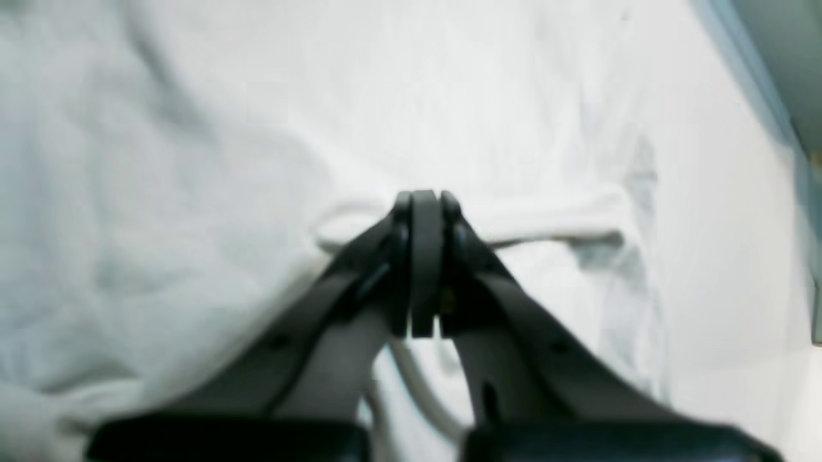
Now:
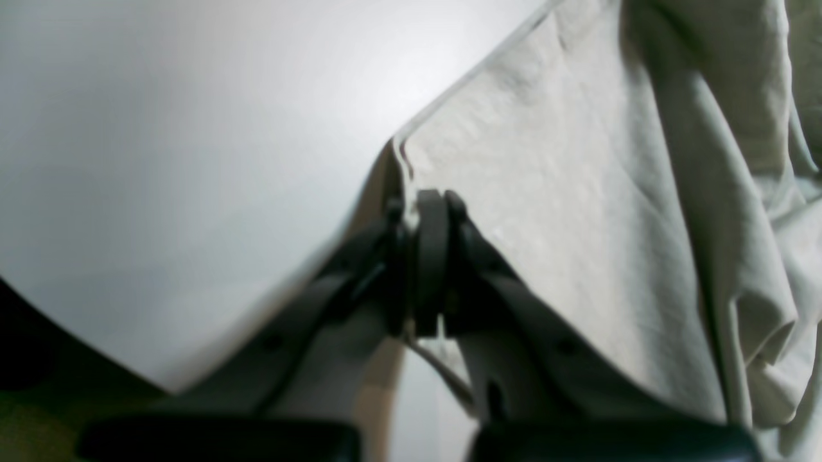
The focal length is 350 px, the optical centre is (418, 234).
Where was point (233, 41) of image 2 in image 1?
out of view
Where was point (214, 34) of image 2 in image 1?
out of view
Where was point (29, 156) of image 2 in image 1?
out of view
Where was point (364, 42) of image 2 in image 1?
out of view
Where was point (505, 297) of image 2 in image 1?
on the gripper
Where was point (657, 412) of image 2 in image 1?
on the gripper
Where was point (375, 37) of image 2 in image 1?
out of view
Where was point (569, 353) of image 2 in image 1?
on the gripper
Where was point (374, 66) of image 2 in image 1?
out of view
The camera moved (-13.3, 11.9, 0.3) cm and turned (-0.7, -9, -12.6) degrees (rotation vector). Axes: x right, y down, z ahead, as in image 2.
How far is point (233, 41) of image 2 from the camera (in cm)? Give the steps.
Same point in image 1: out of view, so can't triangulate
Depth by eye ~ 10.1 cm
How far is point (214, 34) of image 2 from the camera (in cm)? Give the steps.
Same point in image 1: out of view, so can't triangulate
Depth by eye ~ 10.0 cm
